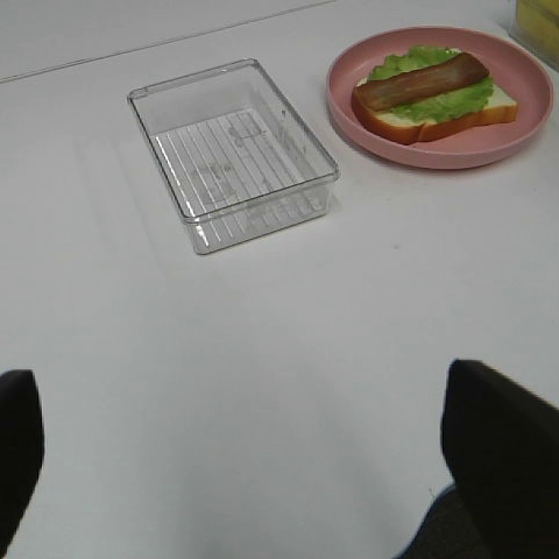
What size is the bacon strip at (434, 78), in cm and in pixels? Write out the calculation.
Actual size ≈ 12.7 cm
Edge pixels: (361, 100), (482, 64)
Size in the image = √((482 - 361)² + (100 - 64)²) = 126 px
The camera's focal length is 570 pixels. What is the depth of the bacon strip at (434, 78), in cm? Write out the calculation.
Depth = focal length × actual size / size in the image = 570 × 12.7 / 126 = 57.5 cm
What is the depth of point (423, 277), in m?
0.444
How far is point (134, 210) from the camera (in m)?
0.512
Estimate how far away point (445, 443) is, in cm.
12.1
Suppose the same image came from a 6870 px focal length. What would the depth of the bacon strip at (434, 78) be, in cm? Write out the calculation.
Depth = focal length × actual size / size in the image = 6870 × 12.7 / 126 = 692.5 cm
